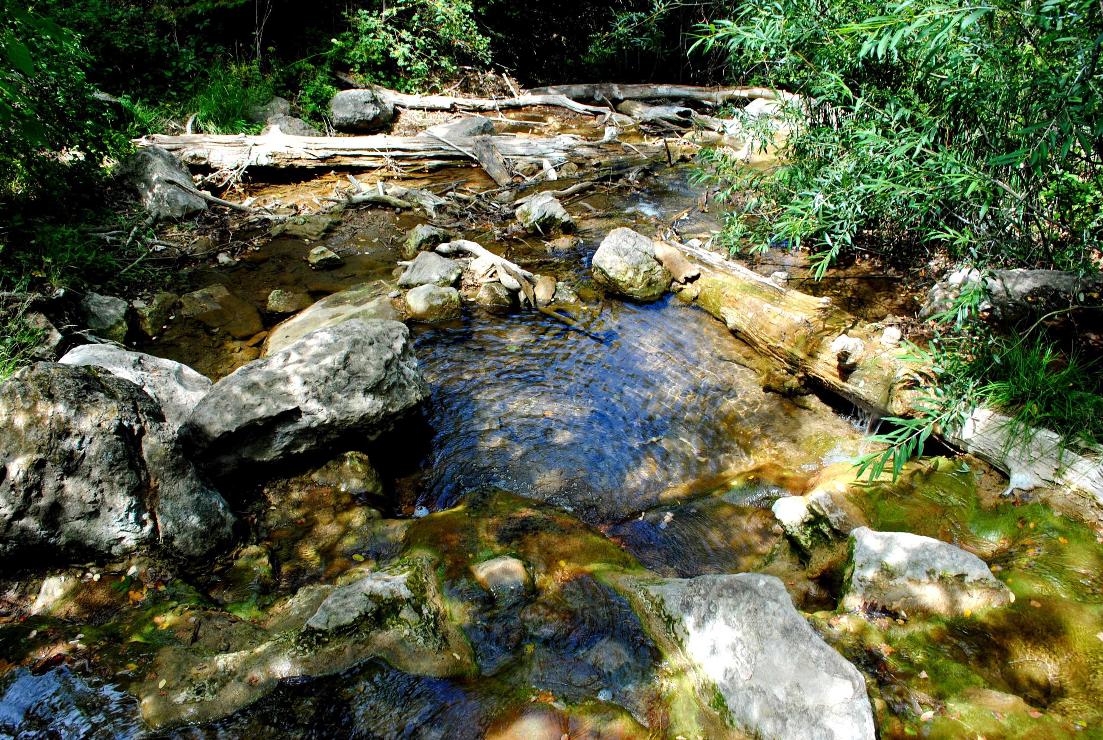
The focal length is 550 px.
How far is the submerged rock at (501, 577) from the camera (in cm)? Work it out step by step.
Edge pixels: (474, 576), (530, 577)
Actual size ~ 28.5 cm
Size in the image = sqrt((530 - 474)**2 + (577 - 576)**2) = 56 px
Depth = focal length * actual size / size in the image = 550 * 28.5 / 56 = 279.9 cm
